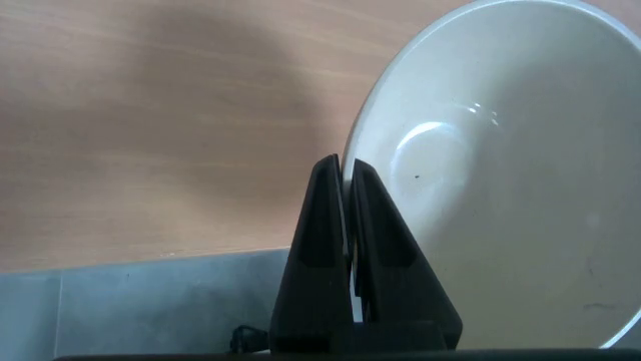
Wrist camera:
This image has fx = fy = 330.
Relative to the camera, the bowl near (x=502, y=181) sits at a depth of 0.170 meters.
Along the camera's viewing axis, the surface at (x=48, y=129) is 0.172 meters out.
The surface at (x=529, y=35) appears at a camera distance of 0.131 meters.
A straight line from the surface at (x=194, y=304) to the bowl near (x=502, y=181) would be 0.886 meters long.
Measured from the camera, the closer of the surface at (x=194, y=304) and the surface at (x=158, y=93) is the surface at (x=158, y=93).
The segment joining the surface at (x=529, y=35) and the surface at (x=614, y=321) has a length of 0.119 meters.
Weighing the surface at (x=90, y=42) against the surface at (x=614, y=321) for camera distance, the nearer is the surface at (x=614, y=321).
